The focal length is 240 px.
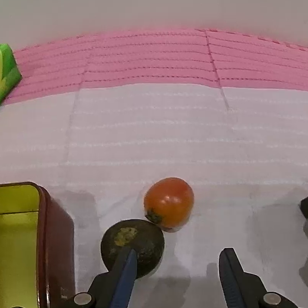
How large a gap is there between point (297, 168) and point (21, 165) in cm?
25.7

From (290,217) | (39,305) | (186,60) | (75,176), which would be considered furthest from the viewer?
(186,60)

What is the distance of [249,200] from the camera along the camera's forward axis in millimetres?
171

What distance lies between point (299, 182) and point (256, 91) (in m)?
0.12

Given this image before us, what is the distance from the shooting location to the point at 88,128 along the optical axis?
218 millimetres

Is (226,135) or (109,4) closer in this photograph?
(226,135)

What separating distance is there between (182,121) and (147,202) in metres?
0.10

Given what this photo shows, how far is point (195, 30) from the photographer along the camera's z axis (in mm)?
327

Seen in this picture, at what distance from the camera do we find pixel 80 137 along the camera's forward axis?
213 millimetres

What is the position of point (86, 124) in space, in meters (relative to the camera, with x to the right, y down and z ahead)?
(-0.065, -0.030, 0.222)

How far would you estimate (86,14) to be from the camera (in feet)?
1.01

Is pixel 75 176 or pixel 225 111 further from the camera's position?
pixel 225 111

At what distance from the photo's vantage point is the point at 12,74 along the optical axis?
0.26m

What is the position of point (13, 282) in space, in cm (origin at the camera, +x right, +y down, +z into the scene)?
(-11.0, 9.0, 13.6)

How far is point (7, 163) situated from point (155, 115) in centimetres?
15.3

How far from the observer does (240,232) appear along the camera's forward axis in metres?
0.16

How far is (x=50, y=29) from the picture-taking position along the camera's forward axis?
0.32 metres
